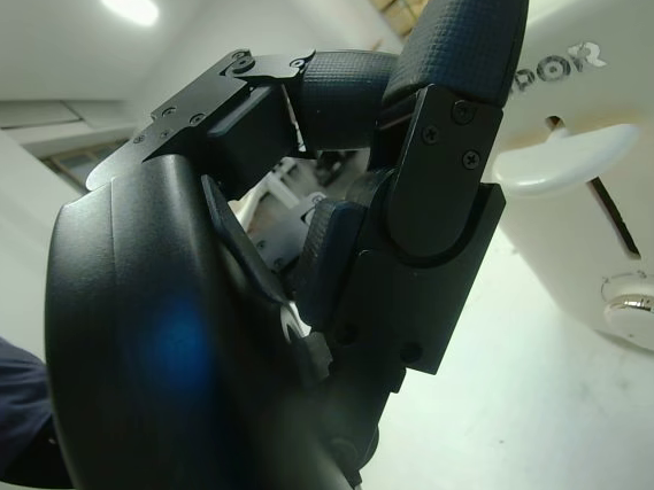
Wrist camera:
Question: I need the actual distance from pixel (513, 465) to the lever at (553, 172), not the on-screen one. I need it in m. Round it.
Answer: 0.15 m

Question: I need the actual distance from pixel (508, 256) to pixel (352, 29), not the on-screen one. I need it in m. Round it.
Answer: 3.30 m

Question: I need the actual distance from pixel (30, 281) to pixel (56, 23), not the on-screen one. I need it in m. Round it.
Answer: 1.61 m

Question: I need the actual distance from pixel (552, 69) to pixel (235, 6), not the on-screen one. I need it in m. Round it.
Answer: 3.70 m

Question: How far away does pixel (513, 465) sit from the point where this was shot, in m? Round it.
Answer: 0.17 m

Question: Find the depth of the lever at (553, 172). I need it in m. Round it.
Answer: 0.09 m

